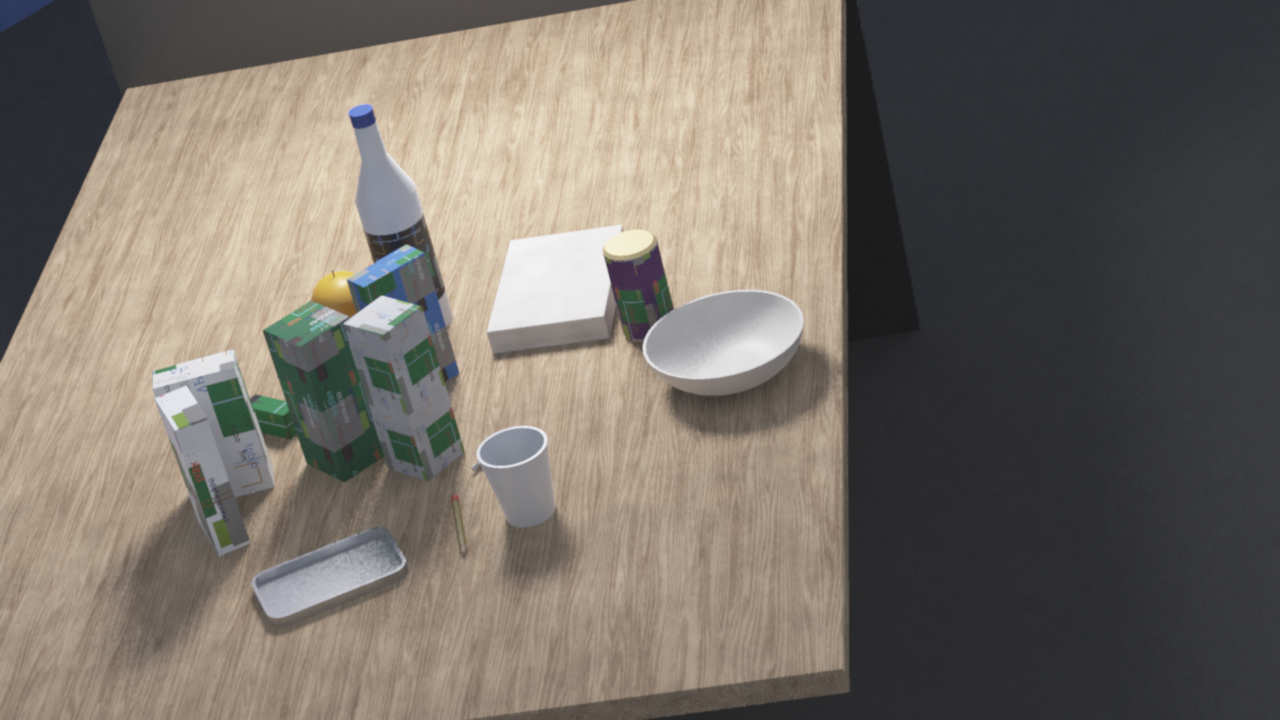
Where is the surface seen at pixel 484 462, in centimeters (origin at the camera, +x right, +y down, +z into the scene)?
(-16.8, 11.1, 312.5)

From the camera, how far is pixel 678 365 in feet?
11.01

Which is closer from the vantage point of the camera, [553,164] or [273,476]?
[273,476]

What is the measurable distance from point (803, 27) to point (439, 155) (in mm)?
550

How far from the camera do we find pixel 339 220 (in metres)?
3.89

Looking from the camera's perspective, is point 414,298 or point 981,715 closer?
point 414,298

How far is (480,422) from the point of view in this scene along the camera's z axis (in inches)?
132.61

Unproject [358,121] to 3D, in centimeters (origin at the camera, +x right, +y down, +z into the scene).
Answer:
(-33.5, -28.3, 343.7)

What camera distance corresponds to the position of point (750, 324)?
11.108 ft

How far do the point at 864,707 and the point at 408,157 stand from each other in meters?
0.98

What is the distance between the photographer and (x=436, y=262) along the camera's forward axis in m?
3.55

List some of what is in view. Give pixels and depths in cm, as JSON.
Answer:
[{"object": "cup", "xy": [519, 474], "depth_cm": 311.5}, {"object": "can", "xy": [637, 281], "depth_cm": 339.2}]

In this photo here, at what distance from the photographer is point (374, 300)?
336.1 centimetres

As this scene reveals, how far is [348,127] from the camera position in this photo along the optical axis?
13.543ft

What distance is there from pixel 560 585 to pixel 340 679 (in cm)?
25.2

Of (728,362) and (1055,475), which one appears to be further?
(1055,475)

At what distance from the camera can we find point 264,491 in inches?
131.57

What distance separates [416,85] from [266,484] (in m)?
1.02
